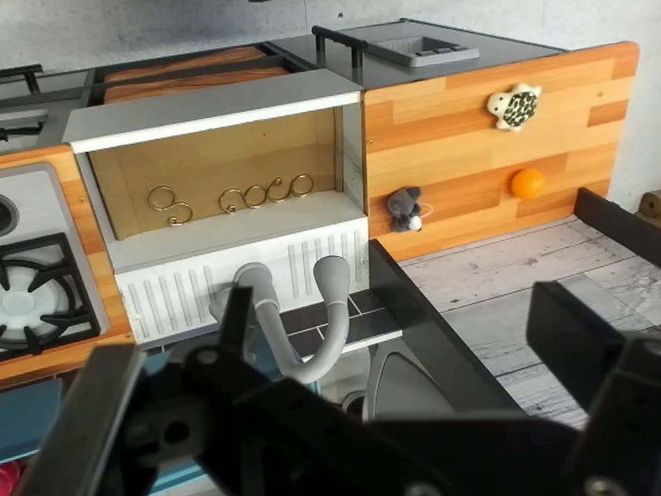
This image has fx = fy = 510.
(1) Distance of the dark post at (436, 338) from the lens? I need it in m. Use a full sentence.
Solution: The camera is separated from the dark post at (436, 338) by 0.565 meters.
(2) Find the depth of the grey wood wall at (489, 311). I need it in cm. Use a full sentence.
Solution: The grey wood wall at (489, 311) lies at roughly 62.9 centimeters from the camera.
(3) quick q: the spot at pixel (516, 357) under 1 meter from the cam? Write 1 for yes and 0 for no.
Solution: 1
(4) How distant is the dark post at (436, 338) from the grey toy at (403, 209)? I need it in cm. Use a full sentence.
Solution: The actual distance between the grey toy at (403, 209) and the dark post at (436, 338) is close to 17.9 centimeters.
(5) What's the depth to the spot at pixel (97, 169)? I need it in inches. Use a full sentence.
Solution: The spot at pixel (97, 169) appears at a camera distance of 23.4 inches.
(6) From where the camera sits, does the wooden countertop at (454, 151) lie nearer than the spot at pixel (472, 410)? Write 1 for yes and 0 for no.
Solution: 0
